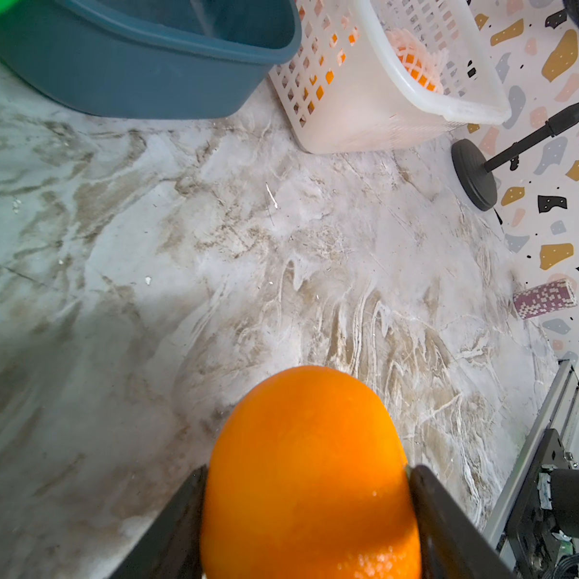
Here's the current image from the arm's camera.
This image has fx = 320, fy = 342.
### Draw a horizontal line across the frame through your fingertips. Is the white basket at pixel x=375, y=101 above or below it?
The white basket at pixel x=375, y=101 appears above the fingertips in the frame.

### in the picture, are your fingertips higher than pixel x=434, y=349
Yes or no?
No.

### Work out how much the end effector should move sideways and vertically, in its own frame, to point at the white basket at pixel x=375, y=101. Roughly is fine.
It's 4 centimeters to the right and 10 centimeters up in the gripper's frame.

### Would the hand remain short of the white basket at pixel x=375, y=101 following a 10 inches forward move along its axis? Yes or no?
No

